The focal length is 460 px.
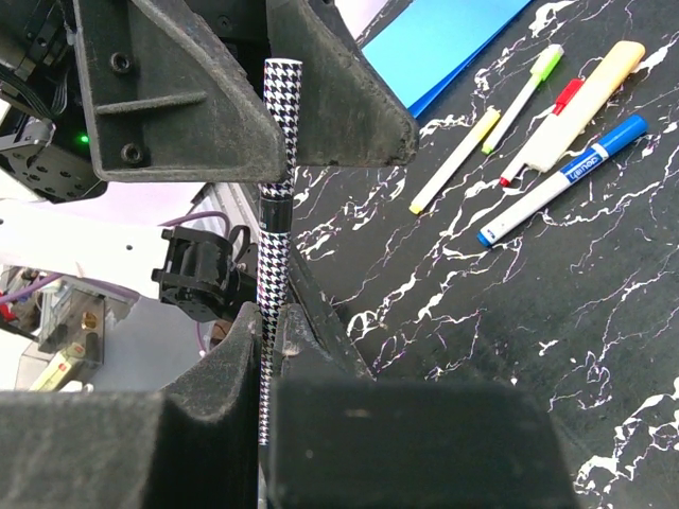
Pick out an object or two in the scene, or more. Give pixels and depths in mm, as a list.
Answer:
- slim houndstooth-patterned pen (274,265): 133 mm

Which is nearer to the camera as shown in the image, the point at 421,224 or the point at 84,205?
the point at 421,224

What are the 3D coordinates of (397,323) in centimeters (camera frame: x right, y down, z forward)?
(5.3, 6.5, 43.4)

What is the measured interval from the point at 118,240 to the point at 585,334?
41.3 centimetres

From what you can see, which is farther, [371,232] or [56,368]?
[56,368]

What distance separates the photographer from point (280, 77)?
0.377ft

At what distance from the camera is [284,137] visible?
115mm

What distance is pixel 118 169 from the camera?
5.91 inches

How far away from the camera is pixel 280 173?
0.116 m

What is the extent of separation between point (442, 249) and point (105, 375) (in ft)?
2.032

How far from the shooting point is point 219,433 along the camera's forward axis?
0.050m

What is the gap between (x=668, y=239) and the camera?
1.078ft

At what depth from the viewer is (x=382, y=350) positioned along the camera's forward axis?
16.99 inches

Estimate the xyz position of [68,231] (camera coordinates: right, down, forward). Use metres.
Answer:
(-0.266, -0.023, 0.427)

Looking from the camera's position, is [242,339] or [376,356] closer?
[242,339]

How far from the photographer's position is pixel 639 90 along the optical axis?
384 mm

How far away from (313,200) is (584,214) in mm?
311

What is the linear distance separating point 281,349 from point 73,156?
21.9 centimetres
